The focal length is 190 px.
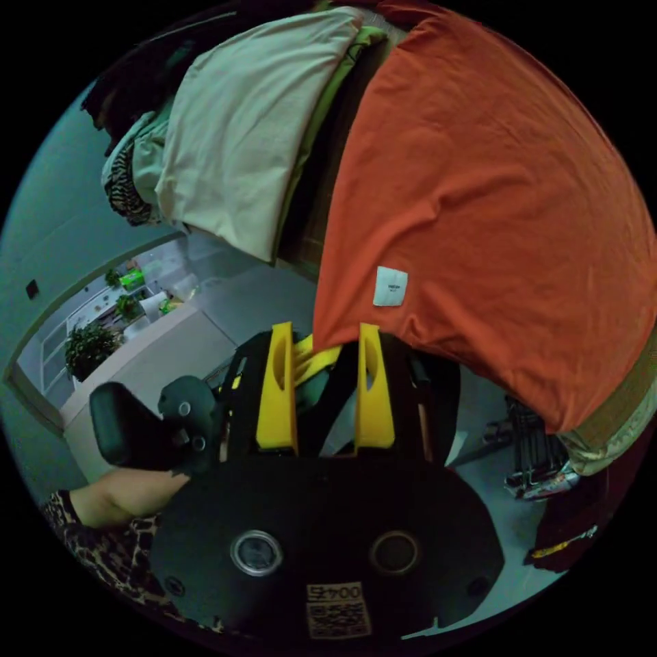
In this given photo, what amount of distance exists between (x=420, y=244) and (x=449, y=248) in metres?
0.031

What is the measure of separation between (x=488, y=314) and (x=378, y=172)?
0.192m

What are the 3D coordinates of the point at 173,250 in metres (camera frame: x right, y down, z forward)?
(-1.629, -0.847, 1.477)

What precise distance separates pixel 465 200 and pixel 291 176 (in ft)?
0.559

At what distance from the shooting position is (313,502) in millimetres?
38

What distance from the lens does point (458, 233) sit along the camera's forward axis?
147 mm

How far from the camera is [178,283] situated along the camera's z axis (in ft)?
5.721

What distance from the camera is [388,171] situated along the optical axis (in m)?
0.143

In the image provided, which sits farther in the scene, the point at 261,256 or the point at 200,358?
the point at 200,358

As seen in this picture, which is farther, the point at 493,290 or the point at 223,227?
the point at 223,227

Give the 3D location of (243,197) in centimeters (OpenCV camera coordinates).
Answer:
(-9.6, -15.1, 16.9)

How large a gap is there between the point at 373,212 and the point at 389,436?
19.4 cm

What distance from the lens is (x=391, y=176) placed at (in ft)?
0.474

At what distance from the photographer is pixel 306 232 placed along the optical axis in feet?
0.717

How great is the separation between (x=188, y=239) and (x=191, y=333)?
0.849m

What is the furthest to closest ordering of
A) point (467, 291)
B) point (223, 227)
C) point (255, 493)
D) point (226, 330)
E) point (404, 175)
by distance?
point (226, 330)
point (223, 227)
point (467, 291)
point (404, 175)
point (255, 493)

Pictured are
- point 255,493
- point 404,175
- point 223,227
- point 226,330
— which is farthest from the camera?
point 226,330

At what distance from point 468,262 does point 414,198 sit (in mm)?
84

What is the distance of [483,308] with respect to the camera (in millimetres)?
170

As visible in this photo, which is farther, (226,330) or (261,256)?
(226,330)

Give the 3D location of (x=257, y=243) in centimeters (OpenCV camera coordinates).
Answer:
(-8.3, -10.3, 19.8)

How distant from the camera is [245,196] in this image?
168mm

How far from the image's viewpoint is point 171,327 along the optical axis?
144.0 cm
